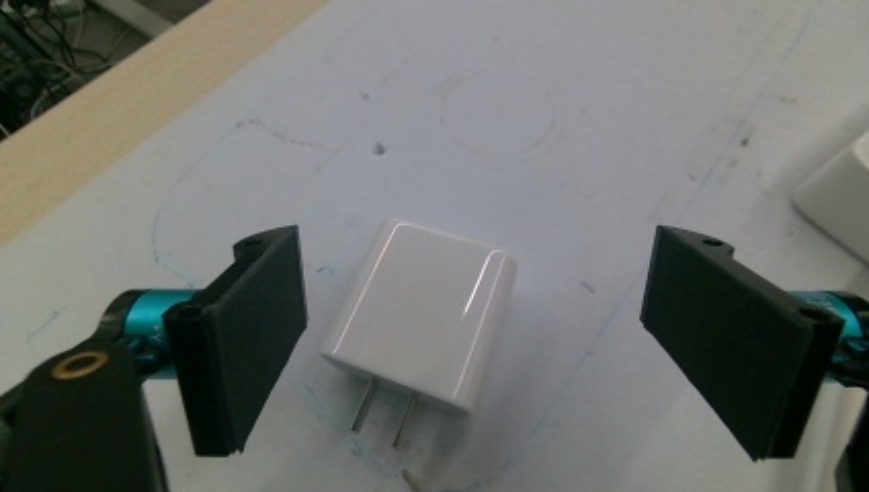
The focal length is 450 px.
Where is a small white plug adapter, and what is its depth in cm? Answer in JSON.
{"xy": [421, 312], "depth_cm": 12.9}
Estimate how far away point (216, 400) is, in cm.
7.1
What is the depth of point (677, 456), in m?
0.131
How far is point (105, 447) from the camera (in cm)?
5.0
